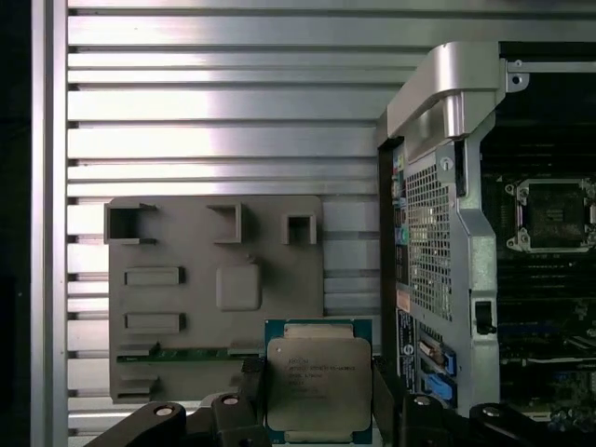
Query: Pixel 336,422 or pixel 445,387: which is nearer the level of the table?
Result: Pixel 445,387.
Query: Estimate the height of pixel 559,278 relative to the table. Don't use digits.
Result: Sixteen millimetres.
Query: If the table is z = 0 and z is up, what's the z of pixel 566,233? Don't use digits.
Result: Eighteen millimetres.
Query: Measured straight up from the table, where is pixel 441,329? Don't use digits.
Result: One hundred twenty-one millimetres.
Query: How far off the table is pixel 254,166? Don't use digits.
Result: Zero millimetres.
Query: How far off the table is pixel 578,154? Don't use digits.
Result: Nineteen millimetres.
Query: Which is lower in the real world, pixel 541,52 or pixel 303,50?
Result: Pixel 303,50.
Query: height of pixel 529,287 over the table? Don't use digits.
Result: Sixteen millimetres.
